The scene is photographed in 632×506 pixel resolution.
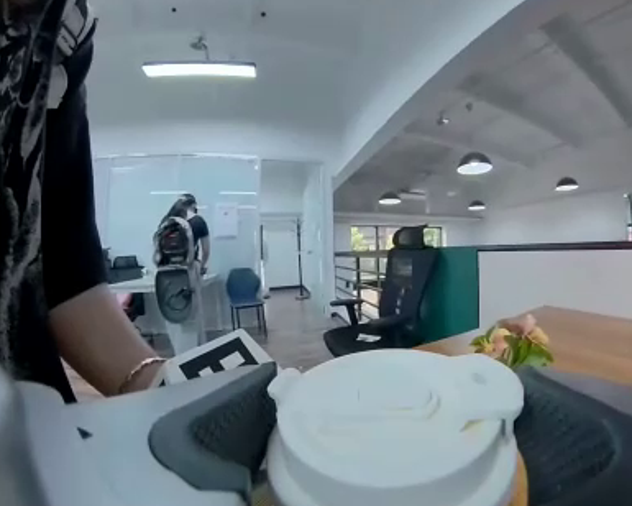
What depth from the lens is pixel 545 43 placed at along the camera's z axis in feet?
5.05

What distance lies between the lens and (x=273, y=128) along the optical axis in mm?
3559

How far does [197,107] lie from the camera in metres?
3.27

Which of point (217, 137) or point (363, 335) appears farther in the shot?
point (217, 137)

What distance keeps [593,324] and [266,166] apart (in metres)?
4.10

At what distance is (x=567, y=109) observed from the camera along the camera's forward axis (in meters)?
2.36

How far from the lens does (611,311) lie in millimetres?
403

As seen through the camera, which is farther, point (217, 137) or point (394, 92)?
point (217, 137)

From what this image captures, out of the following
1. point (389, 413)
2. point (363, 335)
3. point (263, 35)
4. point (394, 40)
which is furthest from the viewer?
point (263, 35)

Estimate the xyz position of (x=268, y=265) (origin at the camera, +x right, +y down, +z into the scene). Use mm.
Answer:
(-1018, 262, 5456)

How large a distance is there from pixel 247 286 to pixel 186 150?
203.5cm

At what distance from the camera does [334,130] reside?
12.276ft

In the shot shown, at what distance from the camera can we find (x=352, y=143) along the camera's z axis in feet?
9.91

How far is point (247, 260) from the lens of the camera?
361.2 centimetres

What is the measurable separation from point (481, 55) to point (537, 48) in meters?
2.19

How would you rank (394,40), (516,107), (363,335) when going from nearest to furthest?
1. (363,335)
2. (394,40)
3. (516,107)

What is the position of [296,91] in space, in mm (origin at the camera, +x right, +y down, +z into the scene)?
(-399, -2336, 3331)

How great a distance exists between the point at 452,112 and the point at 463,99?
39.7cm

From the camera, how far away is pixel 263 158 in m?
3.57

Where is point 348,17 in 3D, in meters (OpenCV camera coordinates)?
(0.177, -2.603, 2.129)

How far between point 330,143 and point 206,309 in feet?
9.75

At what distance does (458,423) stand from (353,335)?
1587 mm

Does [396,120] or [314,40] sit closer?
[396,120]
